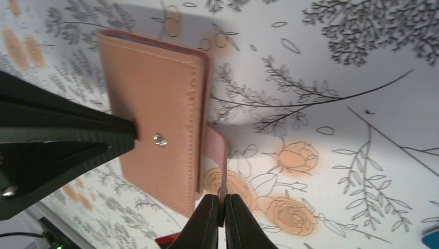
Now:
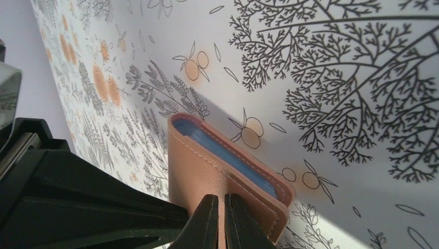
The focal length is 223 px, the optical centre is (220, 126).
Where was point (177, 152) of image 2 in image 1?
[110, 59]
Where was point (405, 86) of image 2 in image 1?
out of view
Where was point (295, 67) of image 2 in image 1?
out of view
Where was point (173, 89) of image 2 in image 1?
[98, 14]
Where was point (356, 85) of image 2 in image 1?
out of view
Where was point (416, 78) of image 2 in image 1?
out of view
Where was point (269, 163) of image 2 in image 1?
[190, 43]
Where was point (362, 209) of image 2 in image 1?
[256, 43]
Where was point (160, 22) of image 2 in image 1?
out of view
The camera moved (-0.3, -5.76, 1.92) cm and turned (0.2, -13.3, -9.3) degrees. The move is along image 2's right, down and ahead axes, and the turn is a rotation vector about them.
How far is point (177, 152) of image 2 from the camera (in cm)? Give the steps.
In image 1: (110, 59)
Lens distortion: small
With the camera's turn undone = (110, 59) rotated by (-0.2, 13.3, 9.3) degrees = (179, 53)
Shift in y = 53 - 152 = -99 px
Pixels from centre = 53 - 126 = -73 px
Depth = (focal length · move down - pixels from centre · move ahead) / shift = (223 · (-5.76) - (-73) · 1.92) / (-99) = (-1284.48 - (-140.16)) / (-99) = -1144.32 / (-99) = 11.6 cm
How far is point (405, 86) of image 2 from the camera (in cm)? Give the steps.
In image 1: out of view, so can't triangulate
Estimated depth ≈ 5.4 cm
